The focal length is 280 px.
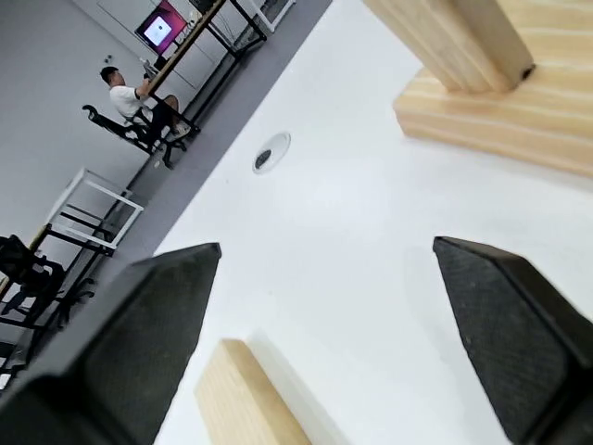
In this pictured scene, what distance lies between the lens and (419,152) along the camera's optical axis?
0.198 meters

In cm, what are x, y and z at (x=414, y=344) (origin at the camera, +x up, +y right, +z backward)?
(-5.3, 5.1, -13.7)

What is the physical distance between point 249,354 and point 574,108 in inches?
8.81

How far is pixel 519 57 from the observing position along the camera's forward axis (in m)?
0.137

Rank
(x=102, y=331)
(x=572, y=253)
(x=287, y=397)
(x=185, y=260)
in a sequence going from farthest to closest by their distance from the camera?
(x=287, y=397), (x=572, y=253), (x=185, y=260), (x=102, y=331)

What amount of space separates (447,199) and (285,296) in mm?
126

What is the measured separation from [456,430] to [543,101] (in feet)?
0.498

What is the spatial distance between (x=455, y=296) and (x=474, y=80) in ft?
0.418

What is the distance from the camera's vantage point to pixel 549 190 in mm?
133

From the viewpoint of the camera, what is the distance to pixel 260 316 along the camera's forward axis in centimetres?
21.4

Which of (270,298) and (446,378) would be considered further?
(270,298)

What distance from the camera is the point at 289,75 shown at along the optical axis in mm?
437

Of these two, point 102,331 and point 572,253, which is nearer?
point 102,331

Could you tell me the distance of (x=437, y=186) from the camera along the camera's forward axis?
0.569ft

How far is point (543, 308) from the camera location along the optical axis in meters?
0.054

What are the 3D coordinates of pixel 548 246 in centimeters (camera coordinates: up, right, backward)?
(-0.4, 10.5, -12.3)

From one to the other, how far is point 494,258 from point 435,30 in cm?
11.9

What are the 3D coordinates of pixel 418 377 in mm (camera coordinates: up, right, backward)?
(-65, 50, -129)

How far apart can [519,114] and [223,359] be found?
0.220m

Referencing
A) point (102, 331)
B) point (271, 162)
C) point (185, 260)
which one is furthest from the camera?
point (271, 162)

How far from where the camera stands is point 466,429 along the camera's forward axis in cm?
11.0

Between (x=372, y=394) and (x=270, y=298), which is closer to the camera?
(x=372, y=394)

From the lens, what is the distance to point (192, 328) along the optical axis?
79 millimetres
